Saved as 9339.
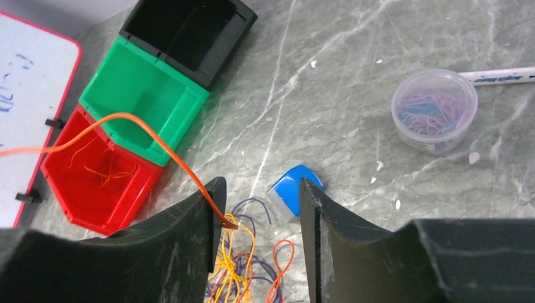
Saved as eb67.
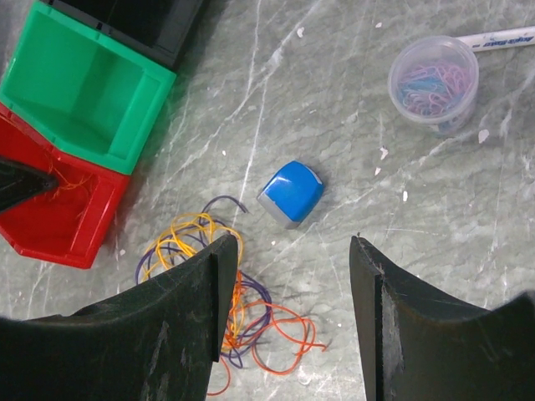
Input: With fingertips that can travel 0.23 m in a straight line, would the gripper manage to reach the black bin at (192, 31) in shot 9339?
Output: No
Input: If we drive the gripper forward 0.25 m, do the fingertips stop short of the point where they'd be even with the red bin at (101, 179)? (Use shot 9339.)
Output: No
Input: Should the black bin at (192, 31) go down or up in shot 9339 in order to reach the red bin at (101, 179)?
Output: down
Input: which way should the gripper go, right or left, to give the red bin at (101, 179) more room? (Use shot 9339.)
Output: right
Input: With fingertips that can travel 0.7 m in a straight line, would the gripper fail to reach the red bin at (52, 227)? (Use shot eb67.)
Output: No
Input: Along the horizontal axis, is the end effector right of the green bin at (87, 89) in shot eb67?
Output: Yes
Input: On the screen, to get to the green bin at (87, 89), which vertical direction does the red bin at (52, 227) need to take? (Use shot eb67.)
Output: up
